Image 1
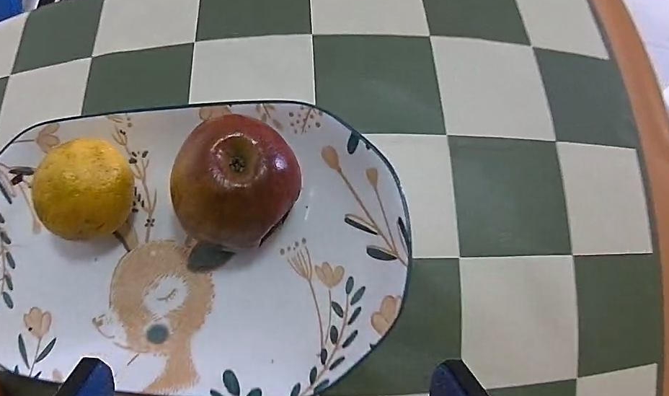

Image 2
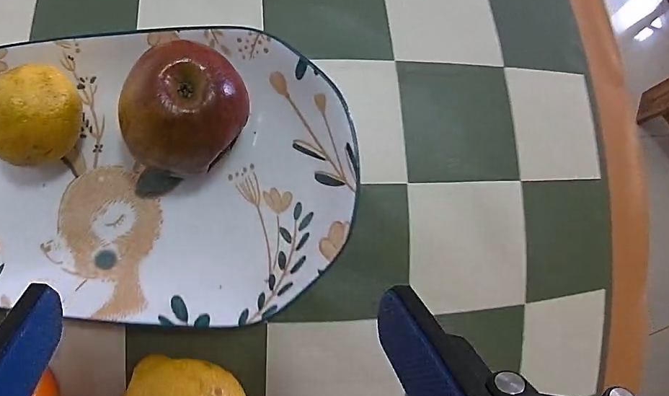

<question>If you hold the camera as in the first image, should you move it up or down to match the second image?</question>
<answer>down</answer>
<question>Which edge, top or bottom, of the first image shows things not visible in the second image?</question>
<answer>top</answer>
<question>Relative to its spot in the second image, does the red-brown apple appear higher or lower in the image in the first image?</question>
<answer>lower</answer>
